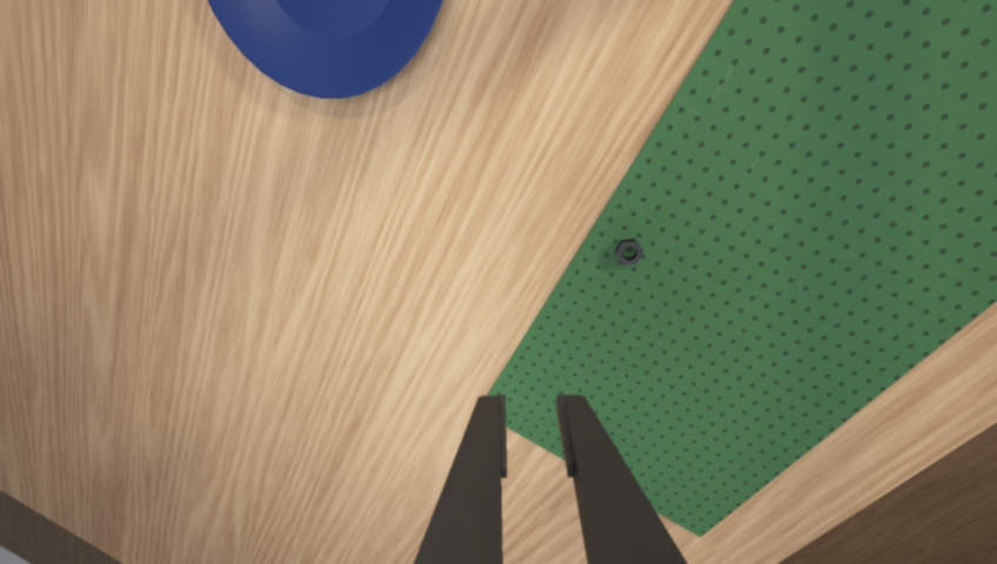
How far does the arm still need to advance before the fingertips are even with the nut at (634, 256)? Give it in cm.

20.8 cm

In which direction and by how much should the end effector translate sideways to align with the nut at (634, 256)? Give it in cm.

right by 10.7 cm

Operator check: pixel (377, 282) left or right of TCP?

left

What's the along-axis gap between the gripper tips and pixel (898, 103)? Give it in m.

0.200 m

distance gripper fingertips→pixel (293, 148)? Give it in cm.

36.4 cm

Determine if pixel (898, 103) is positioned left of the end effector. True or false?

false

